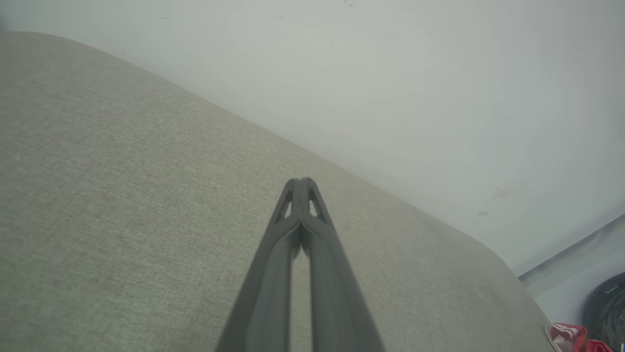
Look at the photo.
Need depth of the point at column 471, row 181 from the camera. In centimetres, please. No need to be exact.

74 cm, roughly.

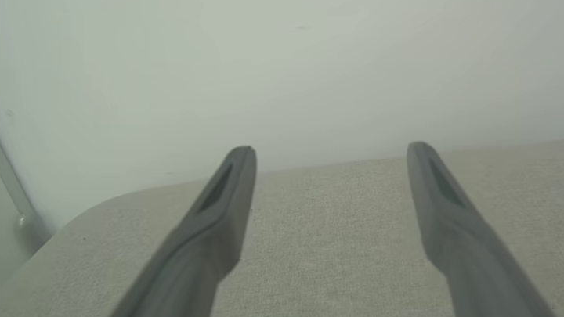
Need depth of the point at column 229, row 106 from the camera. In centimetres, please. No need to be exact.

67 cm, roughly.

